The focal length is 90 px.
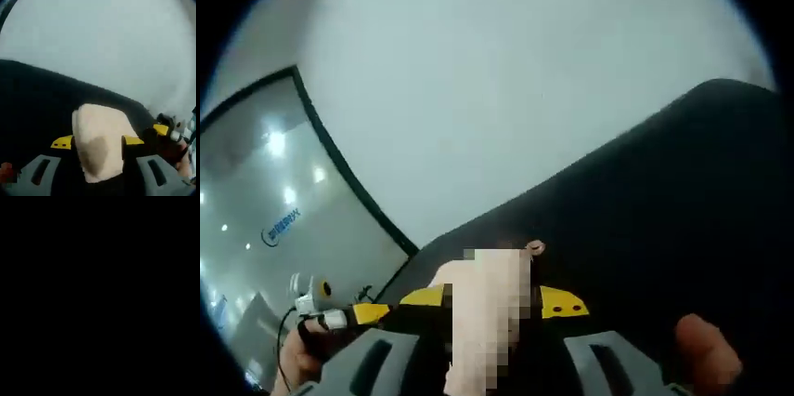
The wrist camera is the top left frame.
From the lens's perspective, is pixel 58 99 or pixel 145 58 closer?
pixel 58 99

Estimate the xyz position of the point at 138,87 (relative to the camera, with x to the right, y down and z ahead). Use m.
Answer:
(0.310, -0.083, 0.605)

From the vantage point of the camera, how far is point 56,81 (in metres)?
0.326

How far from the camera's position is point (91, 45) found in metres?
0.360

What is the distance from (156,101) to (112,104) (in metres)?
0.700

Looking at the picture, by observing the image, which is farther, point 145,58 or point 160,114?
point 160,114

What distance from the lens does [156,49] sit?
1.401ft

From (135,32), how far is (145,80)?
0.365m

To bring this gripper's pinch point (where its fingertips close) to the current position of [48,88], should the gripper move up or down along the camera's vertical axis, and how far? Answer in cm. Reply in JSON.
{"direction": "up", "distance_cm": 8.5}

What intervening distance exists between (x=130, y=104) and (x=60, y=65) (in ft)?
1.611

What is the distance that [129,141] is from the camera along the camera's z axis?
0.285ft

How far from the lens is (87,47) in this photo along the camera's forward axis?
0.361 m

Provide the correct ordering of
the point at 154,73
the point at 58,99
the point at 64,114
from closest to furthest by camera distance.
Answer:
1. the point at 64,114
2. the point at 58,99
3. the point at 154,73

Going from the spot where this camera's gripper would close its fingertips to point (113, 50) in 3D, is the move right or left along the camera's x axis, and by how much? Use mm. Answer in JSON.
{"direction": "right", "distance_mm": 79}

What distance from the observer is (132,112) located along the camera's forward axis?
1.472 ft

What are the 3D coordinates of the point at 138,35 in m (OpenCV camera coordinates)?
(0.233, -0.365, 0.361)

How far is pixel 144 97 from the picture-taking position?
0.698 metres

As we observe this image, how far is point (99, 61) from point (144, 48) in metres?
0.304

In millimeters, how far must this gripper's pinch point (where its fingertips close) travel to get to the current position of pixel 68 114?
128

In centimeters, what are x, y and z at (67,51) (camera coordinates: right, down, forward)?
(-14.6, -22.0, 34.6)

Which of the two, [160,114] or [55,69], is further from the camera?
[160,114]

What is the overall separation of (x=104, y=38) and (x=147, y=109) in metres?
0.810

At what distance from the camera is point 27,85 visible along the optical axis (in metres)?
0.211

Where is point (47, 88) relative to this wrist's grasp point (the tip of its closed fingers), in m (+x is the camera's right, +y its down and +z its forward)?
(-0.173, -0.083, 0.132)

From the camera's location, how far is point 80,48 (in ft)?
1.170

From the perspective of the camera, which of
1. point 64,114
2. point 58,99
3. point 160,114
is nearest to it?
point 64,114

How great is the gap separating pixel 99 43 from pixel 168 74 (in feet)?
2.248
